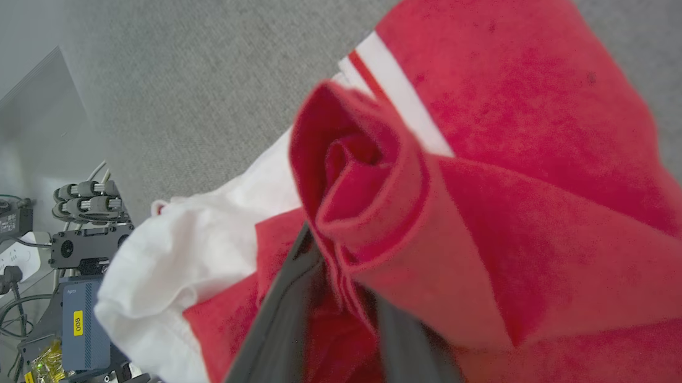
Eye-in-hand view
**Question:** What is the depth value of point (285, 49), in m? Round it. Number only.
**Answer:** 0.13

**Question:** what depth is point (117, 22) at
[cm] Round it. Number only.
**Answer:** 16

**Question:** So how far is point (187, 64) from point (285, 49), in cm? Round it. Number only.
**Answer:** 5

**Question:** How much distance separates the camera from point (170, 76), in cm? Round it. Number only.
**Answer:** 15

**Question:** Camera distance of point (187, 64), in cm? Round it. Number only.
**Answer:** 14

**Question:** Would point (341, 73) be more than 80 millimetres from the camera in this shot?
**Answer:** yes

